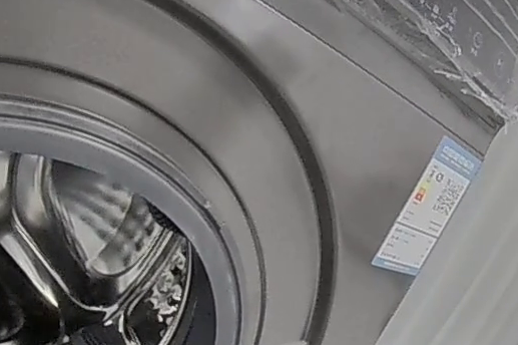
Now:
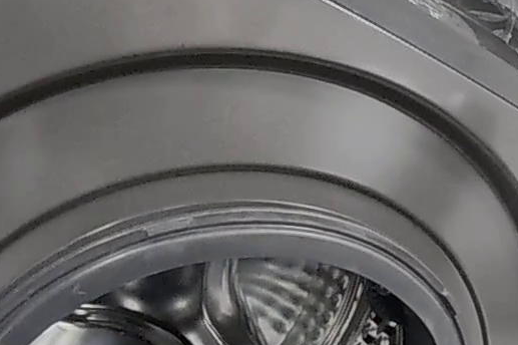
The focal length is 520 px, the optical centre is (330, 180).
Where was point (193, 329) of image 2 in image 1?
[6, 232]
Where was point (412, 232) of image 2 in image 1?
[175, 141]
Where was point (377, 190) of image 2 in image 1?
[135, 94]
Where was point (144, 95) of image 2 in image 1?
out of view
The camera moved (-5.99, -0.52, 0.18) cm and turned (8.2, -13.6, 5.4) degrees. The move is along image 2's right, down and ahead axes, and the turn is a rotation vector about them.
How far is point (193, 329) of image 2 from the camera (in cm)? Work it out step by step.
In image 1: (6, 232)
Lens distortion: too large to triangulate
Depth ≈ 54.0 cm
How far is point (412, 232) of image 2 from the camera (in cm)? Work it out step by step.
In image 1: (175, 141)
Lens distortion: small
With the camera's turn undone = (175, 141) rotated by (-8.2, 13.6, -5.4) degrees = (303, 224)
Shift in x = 303 - 412 = -109 px
Pixels from centre = 303 - 330 = -27 px
Depth = (focal length × move right - pixels from centre × move ahead) / shift = (520 × (-5.99) - (-27) × 0.18) / (-109) = (-3114.8 - (-4.86)) / (-109) = -3109.94 / (-109) = 28.5 cm
